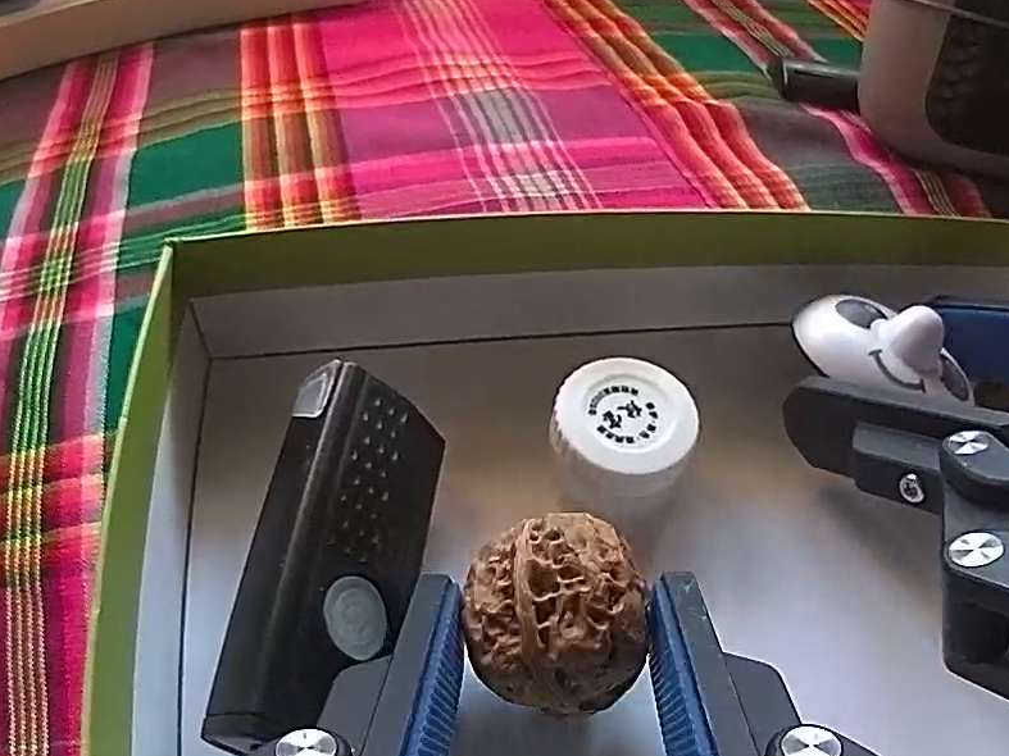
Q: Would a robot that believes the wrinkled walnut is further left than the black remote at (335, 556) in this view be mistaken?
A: yes
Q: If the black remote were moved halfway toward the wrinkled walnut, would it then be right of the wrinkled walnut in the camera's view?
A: no
